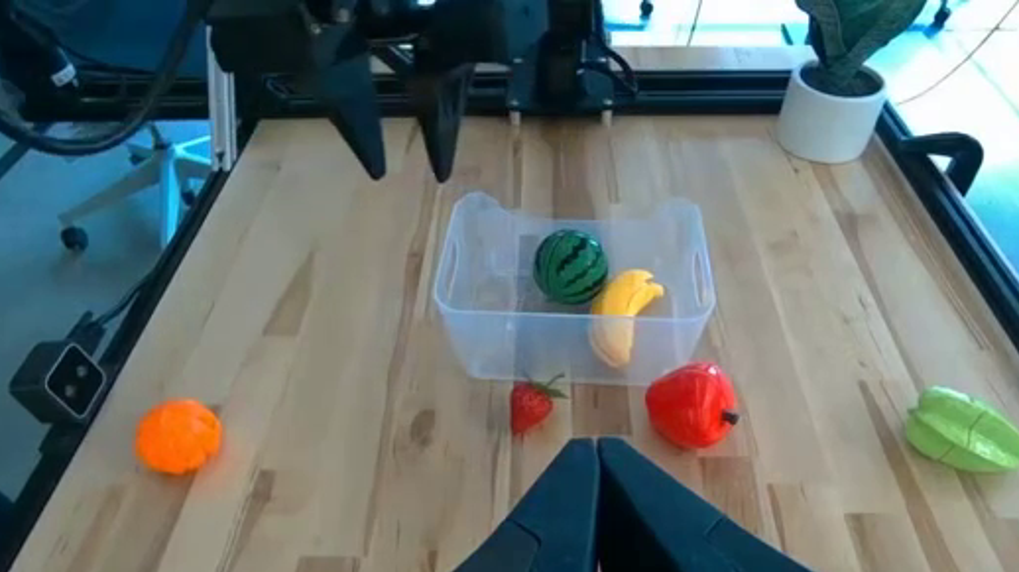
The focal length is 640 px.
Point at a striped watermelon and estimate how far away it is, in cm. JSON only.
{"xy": [571, 262], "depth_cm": 52.6}
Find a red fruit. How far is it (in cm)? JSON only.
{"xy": [693, 403], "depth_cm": 43.4}
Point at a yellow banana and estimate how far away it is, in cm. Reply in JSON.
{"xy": [632, 291], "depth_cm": 49.8}
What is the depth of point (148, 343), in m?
0.517
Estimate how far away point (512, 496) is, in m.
0.436
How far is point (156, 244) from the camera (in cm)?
179.8
